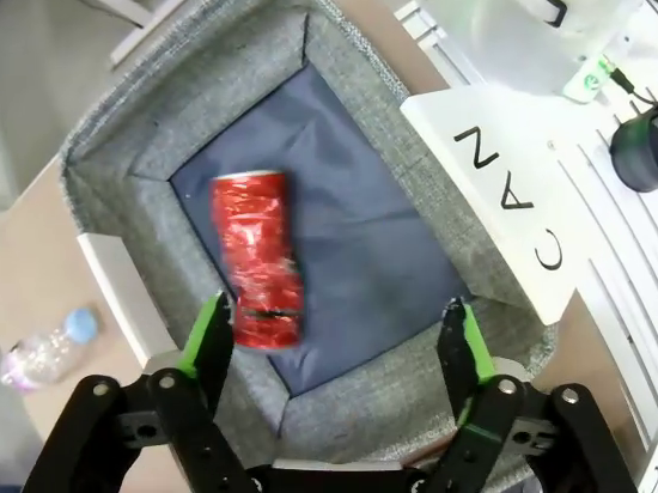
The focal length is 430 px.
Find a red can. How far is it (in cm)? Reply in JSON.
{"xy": [257, 260], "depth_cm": 30.2}
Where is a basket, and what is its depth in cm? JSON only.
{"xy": [126, 139], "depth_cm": 31.8}
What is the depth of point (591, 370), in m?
0.265
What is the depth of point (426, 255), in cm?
29.8
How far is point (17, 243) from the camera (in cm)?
44.1
